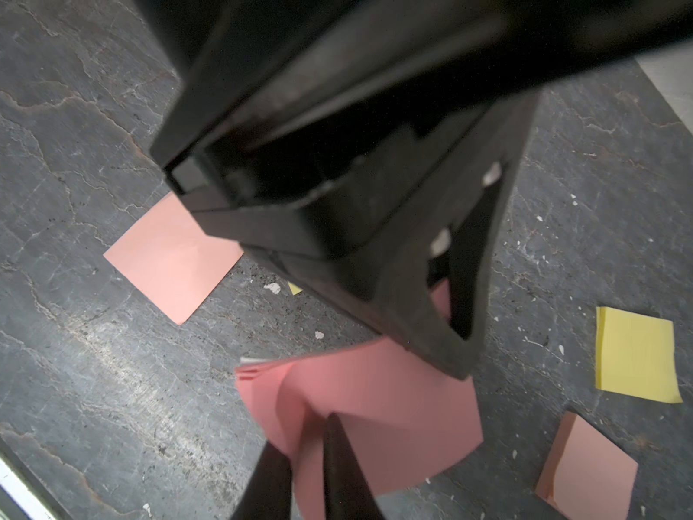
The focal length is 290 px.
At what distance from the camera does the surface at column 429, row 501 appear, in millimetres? 251mm
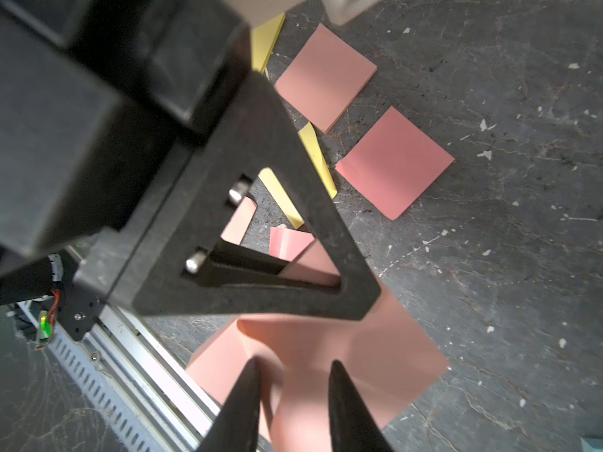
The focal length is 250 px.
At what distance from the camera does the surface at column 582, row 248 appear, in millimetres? 211mm
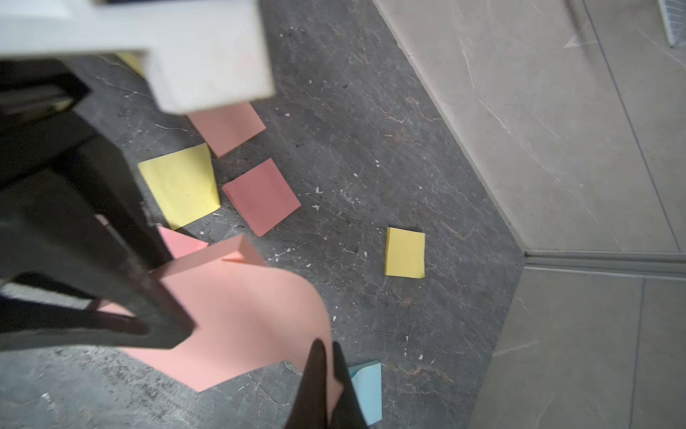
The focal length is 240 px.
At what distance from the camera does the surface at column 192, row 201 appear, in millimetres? 283mm
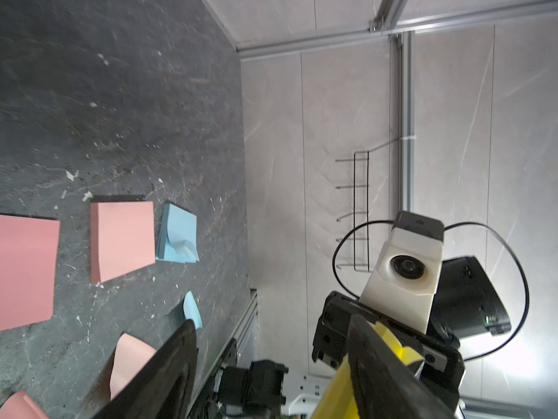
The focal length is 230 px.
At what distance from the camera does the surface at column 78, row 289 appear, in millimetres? 222mm
